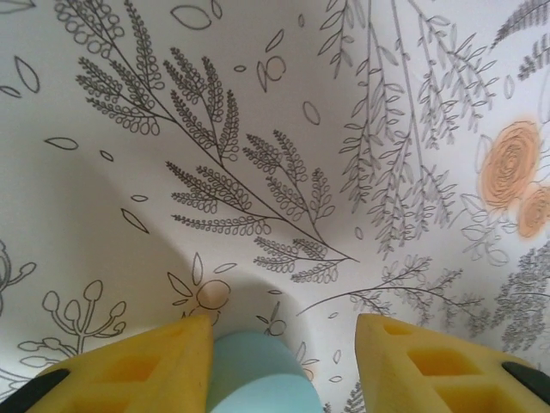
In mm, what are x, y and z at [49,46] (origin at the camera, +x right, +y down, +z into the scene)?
(-46, -32, 67)

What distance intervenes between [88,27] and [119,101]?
0.050 ft

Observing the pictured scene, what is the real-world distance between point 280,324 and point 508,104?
125 mm

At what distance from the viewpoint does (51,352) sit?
0.284 feet

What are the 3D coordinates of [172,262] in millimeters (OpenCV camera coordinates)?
(-29, 16, 93)

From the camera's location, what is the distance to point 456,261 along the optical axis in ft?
0.50

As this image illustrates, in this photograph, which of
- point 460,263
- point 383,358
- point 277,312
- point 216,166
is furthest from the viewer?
point 460,263

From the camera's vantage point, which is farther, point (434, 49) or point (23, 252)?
point (434, 49)

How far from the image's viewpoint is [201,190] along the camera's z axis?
0.296 feet

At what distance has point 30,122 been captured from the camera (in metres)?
0.07

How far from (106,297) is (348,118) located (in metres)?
0.09

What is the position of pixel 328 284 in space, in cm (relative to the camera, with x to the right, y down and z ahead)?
(1.8, 2.8, 12.2)

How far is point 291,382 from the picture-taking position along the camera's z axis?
0.09 metres

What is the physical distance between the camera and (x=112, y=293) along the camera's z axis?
0.09 m

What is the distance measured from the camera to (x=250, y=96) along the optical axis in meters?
0.09

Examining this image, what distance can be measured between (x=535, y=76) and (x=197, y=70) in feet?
0.46

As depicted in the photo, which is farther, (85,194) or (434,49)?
(434,49)

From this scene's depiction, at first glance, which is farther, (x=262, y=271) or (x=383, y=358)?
(x=262, y=271)

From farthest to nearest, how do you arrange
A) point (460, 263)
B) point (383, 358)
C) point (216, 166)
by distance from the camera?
point (460, 263) → point (216, 166) → point (383, 358)

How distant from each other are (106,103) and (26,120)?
0.02 meters

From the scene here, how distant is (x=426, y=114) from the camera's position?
117 millimetres

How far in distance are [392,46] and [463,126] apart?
4.7cm

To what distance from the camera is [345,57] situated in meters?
0.10
